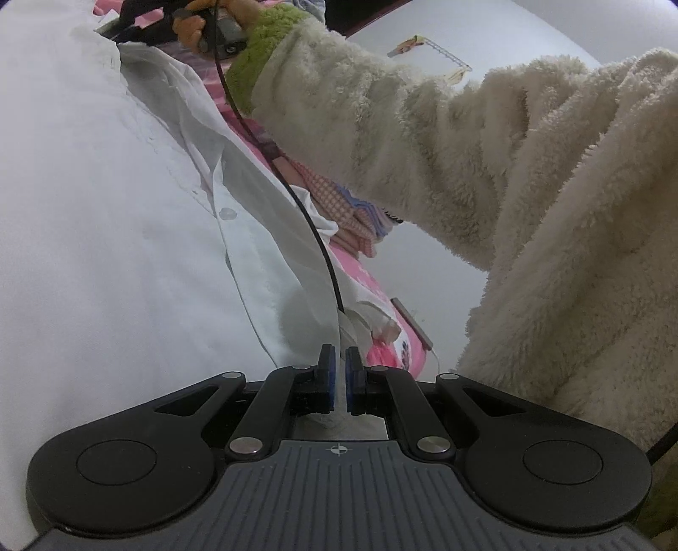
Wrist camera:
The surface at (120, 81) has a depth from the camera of 20.0 centimetres.
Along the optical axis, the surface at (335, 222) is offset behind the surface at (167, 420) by 54.1 centimetres.
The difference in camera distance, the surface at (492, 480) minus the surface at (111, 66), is -15.1 centimetres.
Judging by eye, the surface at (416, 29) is 161.3 centimetres from the camera.
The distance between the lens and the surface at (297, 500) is 4.5 centimetres.
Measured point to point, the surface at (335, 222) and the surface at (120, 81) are 45.6 centimetres apart.
